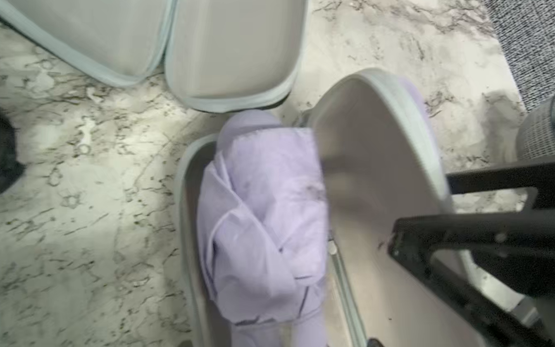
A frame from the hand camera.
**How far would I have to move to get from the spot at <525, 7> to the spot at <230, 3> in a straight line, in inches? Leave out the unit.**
19.1

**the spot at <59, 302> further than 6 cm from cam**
yes

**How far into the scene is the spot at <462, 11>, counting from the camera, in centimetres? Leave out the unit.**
37.1

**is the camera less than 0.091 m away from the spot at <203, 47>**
no

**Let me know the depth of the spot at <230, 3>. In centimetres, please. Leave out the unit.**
19.9

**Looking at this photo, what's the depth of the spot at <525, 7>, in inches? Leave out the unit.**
17.3

